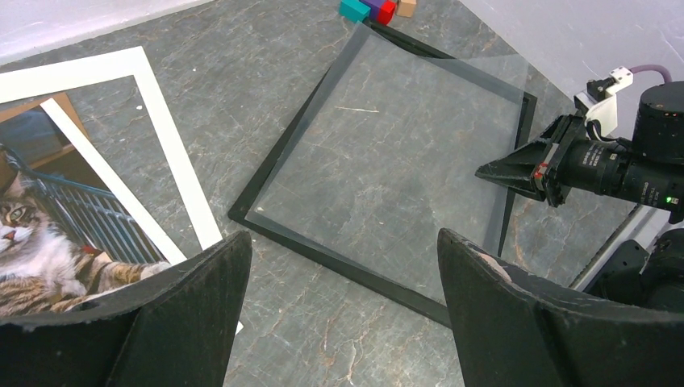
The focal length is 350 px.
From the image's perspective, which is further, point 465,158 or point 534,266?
point 465,158

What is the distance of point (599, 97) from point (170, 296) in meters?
0.493

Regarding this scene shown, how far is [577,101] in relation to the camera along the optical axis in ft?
1.398

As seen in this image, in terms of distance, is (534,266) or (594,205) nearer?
(534,266)

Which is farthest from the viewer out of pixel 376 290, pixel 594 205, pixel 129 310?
pixel 594 205

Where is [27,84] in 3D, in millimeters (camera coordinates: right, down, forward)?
(-426, -147, 460)

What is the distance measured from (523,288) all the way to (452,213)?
42.3cm

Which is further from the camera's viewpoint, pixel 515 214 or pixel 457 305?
pixel 515 214

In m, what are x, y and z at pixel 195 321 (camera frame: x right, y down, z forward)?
(-0.041, 0.034, 0.093)

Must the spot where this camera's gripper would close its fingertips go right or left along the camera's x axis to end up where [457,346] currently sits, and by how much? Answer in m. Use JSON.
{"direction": "right", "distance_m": 0.041}

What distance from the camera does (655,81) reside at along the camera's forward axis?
0.566 m

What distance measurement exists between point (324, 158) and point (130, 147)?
0.253 meters

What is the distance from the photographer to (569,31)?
0.627 metres

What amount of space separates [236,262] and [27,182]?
0.436 m

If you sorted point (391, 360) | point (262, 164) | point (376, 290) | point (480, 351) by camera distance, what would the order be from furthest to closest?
point (262, 164), point (376, 290), point (391, 360), point (480, 351)

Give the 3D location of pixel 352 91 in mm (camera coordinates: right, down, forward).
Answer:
(9, -165, 557)

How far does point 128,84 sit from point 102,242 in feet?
0.767

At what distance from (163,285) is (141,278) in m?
0.354

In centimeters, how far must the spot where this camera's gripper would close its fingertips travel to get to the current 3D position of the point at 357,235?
30.6

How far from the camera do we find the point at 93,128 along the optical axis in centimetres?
45.0

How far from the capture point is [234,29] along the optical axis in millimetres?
570

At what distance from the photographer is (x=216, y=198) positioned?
1.442ft

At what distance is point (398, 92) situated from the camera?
57.4 centimetres

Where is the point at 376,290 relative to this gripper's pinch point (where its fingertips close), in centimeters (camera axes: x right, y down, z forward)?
(3.7, 9.9, 27.6)

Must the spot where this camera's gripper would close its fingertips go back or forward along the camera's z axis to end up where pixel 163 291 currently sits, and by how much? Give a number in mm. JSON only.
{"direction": "back", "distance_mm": 67}

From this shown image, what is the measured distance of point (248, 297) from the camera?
397 millimetres

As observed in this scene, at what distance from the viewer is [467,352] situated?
0.112 meters
